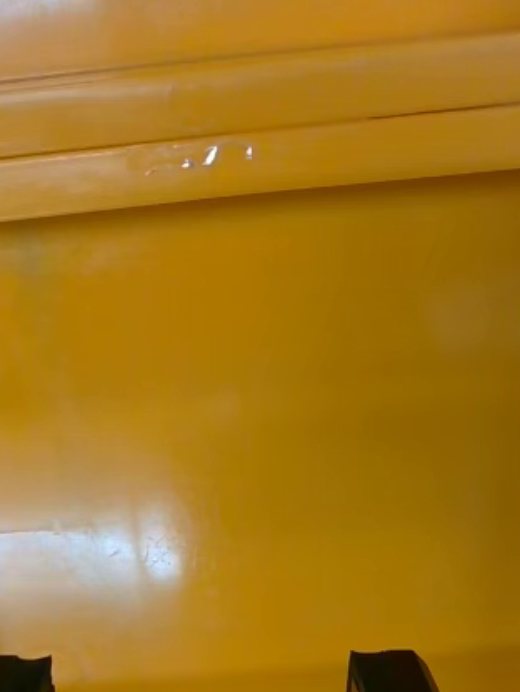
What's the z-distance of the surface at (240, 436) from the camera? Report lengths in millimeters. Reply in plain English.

Roughly 262 mm.

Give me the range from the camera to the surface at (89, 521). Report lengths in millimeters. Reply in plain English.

Maybe 271 mm.

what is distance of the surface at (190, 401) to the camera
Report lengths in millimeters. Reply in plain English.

About 255 mm from the camera.

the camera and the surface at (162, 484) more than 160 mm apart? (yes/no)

yes

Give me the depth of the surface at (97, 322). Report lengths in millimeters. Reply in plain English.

The depth is 240 mm.

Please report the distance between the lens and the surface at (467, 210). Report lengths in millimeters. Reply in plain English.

Estimated at 237 mm.

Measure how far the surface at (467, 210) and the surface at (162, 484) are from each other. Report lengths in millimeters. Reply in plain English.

Best guess: 157 mm.

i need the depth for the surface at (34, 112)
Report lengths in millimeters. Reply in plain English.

The surface at (34, 112) sits about 153 mm away.

